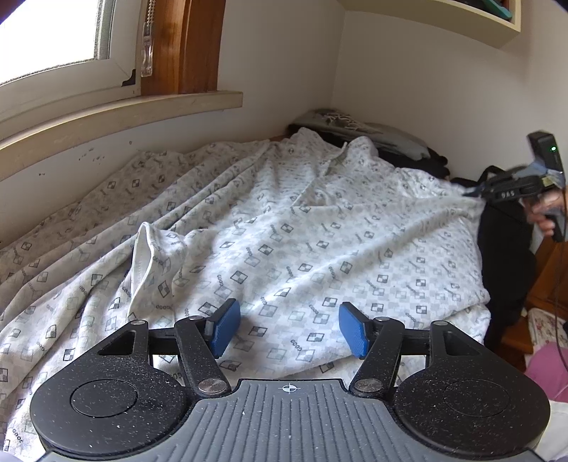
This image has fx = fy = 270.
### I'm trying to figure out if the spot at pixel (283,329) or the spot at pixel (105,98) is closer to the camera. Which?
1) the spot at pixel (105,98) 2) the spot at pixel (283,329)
2) the spot at pixel (283,329)

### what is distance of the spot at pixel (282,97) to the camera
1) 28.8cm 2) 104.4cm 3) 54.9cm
3) 54.9cm

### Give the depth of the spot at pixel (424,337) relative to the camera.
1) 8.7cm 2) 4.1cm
1) 8.7cm

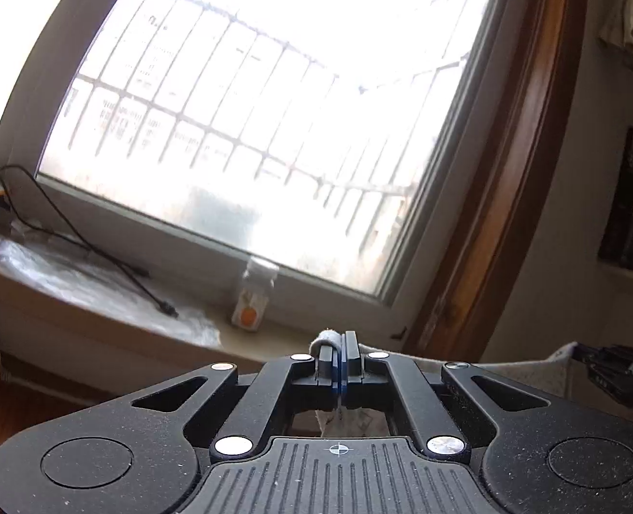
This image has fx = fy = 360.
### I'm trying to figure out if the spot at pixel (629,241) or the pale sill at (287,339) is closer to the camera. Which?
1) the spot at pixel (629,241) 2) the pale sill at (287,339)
2) the pale sill at (287,339)

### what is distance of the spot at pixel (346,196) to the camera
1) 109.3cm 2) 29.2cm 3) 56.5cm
3) 56.5cm

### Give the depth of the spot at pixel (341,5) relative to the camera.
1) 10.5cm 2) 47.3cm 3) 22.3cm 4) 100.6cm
2) 47.3cm

